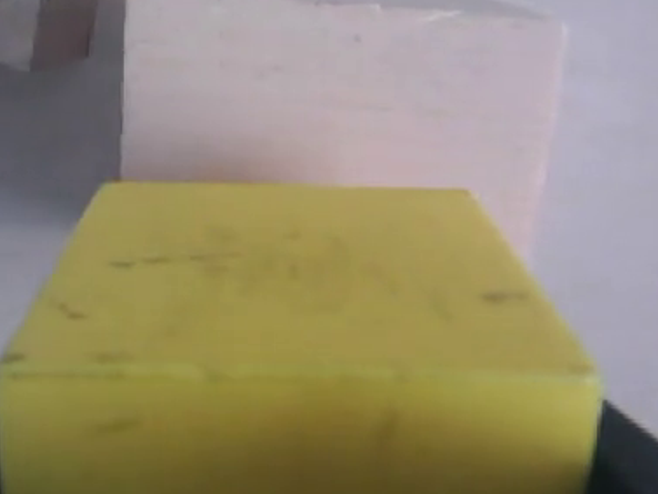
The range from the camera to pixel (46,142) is 253 mm.
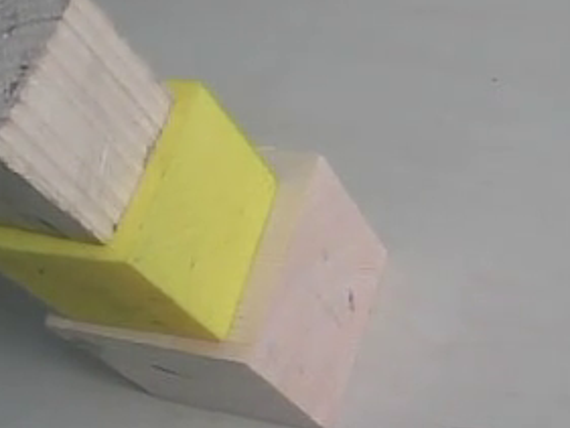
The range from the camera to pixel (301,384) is 358 mm.
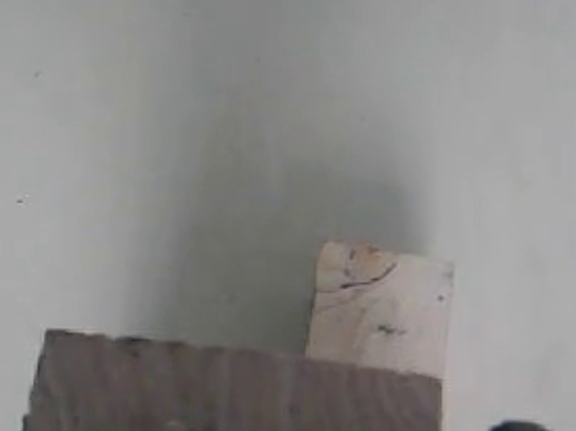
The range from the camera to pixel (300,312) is 343 mm.
